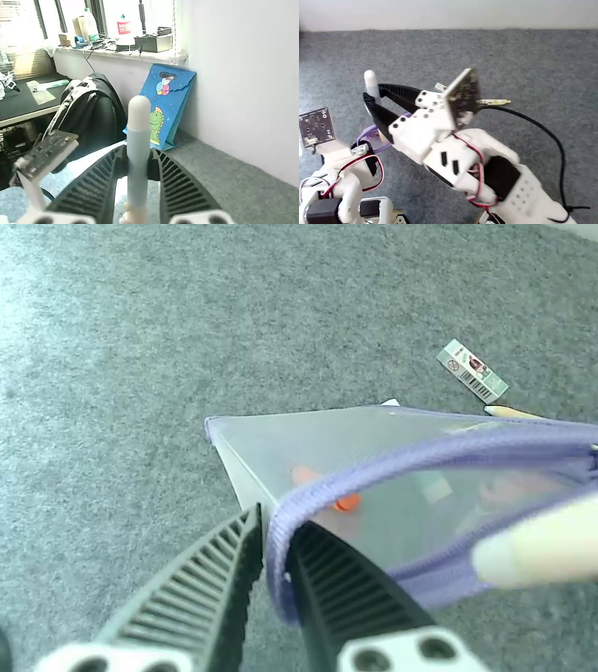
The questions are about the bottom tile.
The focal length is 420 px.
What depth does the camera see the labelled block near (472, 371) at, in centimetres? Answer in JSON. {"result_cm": 35.4}
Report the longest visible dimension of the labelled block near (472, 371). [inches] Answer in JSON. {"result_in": 2.4}
